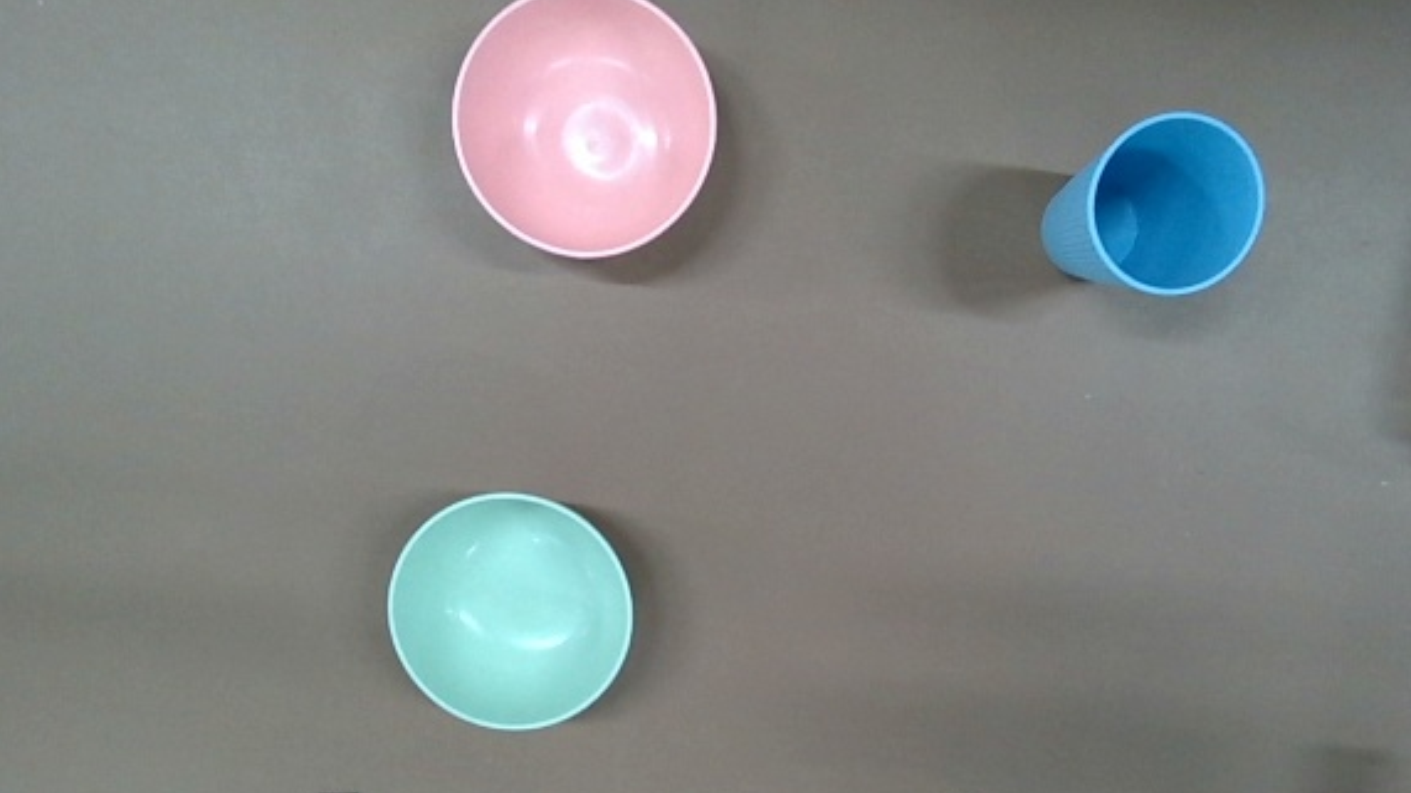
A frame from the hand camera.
Would a gripper entering from the right border of the photo reach the blue cup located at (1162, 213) sooner than one entering from the left border?
=> yes
Sorting the image centre and the blue cup by x ascending, which comes first, the centre or the object?
=> the centre
